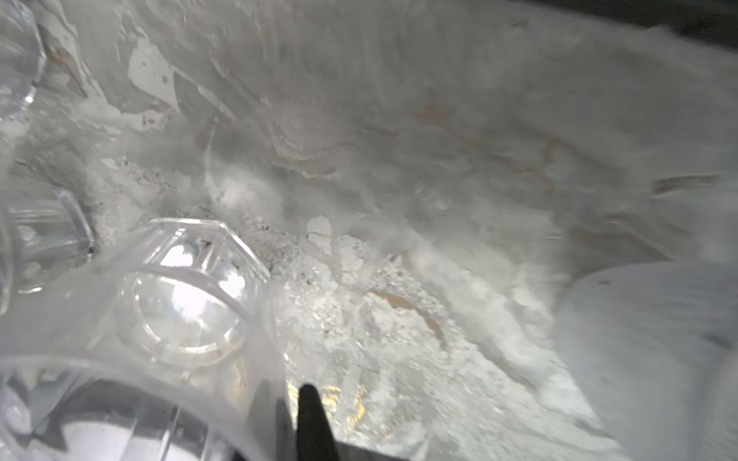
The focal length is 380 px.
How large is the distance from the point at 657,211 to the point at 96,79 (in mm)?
259

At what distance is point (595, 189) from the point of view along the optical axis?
0.608 ft

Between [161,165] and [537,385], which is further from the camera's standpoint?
[537,385]

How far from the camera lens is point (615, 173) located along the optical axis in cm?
18.6

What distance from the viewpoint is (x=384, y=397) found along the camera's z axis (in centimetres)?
18.3

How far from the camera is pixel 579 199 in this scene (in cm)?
18.5

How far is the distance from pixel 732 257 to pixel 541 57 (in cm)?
10.7

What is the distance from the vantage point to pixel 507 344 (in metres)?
0.19

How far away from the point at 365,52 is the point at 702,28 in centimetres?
12.4

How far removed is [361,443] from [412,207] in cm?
10.1

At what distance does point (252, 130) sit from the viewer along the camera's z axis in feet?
0.56

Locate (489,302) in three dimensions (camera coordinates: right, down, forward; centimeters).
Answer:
(4.9, 2.8, 18.4)

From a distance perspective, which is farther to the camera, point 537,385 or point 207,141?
point 537,385

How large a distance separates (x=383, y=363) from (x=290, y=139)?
0.10 meters

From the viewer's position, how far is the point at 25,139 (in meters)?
0.16

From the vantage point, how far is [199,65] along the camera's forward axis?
0.16 m

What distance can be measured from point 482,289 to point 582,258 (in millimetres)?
43

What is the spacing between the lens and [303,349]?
0.18m

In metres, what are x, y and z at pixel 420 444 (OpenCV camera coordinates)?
(0.020, 0.086, 0.185)

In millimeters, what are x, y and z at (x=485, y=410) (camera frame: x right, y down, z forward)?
(47, 72, 187)
